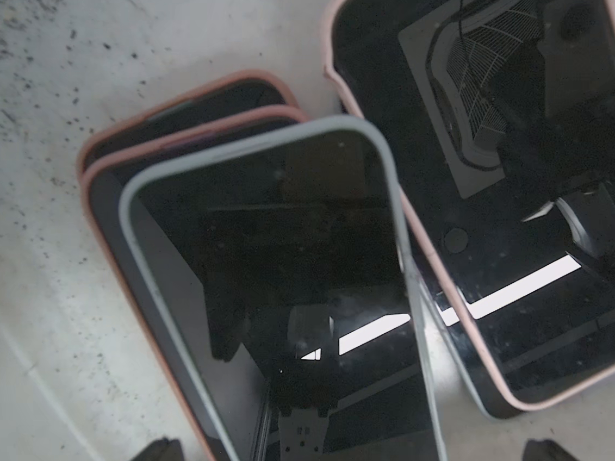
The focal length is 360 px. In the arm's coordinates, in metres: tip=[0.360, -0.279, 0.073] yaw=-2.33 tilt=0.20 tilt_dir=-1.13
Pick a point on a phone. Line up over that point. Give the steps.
Phone: at (476, 42)
Spot straight below the gripper: (329, 335)
Gap right in the picture ≈ 0.040 m
Gap up in the picture ≈ 0.096 m
Picture right, in the arm's axes = (cos(yaw), sin(yaw)) = (cos(-2.33), sin(-2.33)) = (-0.688, -0.725)
Picture up, in the arm's axes = (-sin(yaw), cos(yaw)) = (0.725, -0.688)
Move = gap right × picture right + gap up × picture up = 0.040 × (-0.688, -0.725) + 0.096 × (0.725, -0.688) = (0.042, -0.095) m
Target = tip + move = (0.360, -0.279) + (0.042, -0.095) = (0.402, -0.374) m
Distance to move = √(0.042² + (-0.095)²) = 0.104 m
Lined up before moving (within 0.02 m)? 0.104 ≥ 0.02, so no
